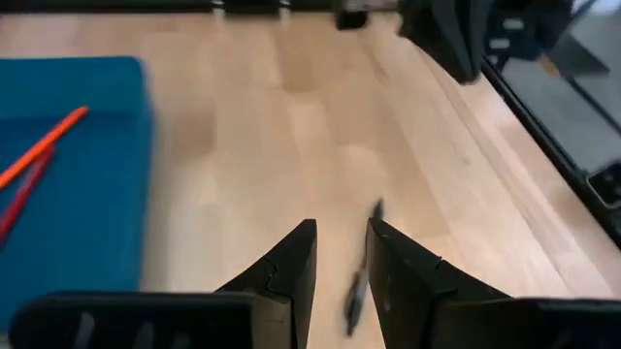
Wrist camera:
Distance from camera: which is greater, the spot at pixel column 277, row 270 or the spot at pixel column 559, row 269?
=> It's the spot at pixel column 559, row 269.
So how far away from us is the spot at pixel column 228, row 16 in this picture? In cm, please. No need to be exact.
=> The depth is 51 centimetres.
So how far away from us is the spot at pixel column 395, row 176 in this picture? In cm, please. No need to be exact.
=> It's about 36 centimetres away.
depth of the spot at pixel column 426, row 164
In cm, please. No need to be exact.
=> Estimated at 38 centimetres.
Please report the distance between the lens and the spot at pixel column 524, row 317. In cm, please. No need to be exact.
=> About 4 centimetres from the camera.
what is distance of the spot at pixel column 422, row 318 to the camera
In cm, please. No need to be exact.
=> It's roughly 6 centimetres from the lens.
How far do you reckon the spot at pixel column 395, row 176 is from the spot at pixel column 559, row 269? In cm, please. No need to be exact.
=> I get 19 centimetres.
